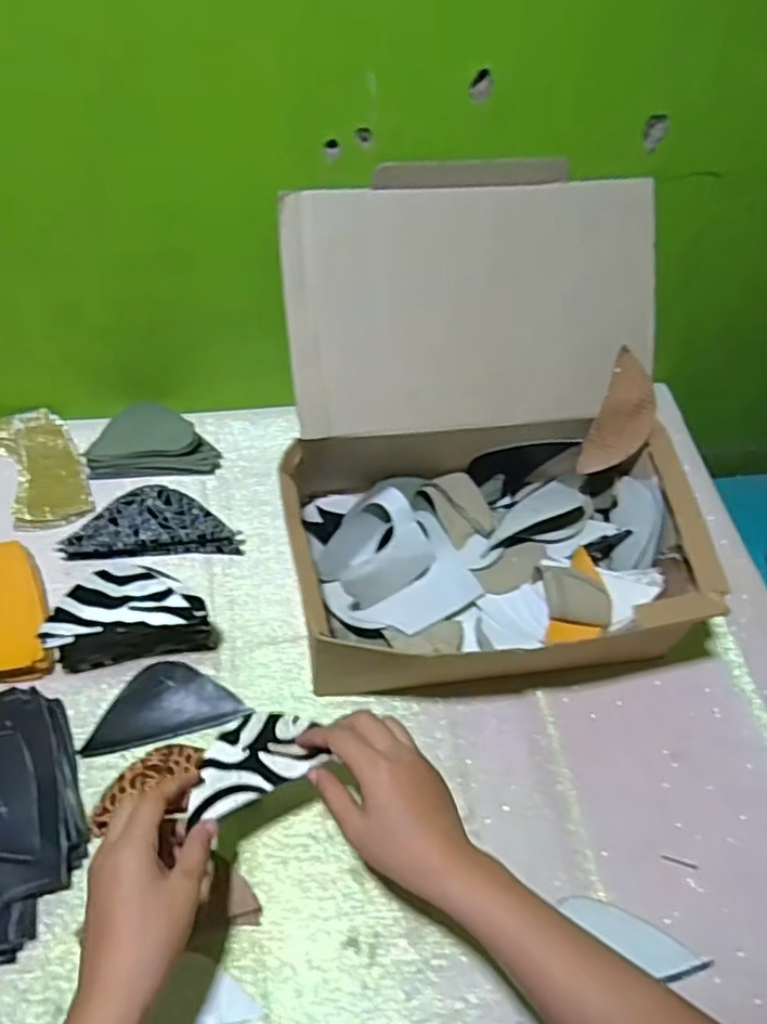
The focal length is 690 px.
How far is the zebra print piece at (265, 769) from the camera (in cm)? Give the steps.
Endpoints: (184, 826), (328, 754)
Real size ~ 10.8 cm
Apparent size = sqrt((328 - 184)**2 + (826 - 754)**2) = 161 px
Distance = focal length * real size / apparent size = 690 * 10.8 / 161 = 46.3 cm
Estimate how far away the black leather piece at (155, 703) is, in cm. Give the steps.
Endpoints: (79, 750), (250, 708)
Real size ~ 14.4 cm
Apparent size = sqrt((250 - 79)**2 + (750 - 708)**2) = 176 px
Distance = focal length * real size / apparent size = 690 * 14.4 / 176 = 56.5 cm
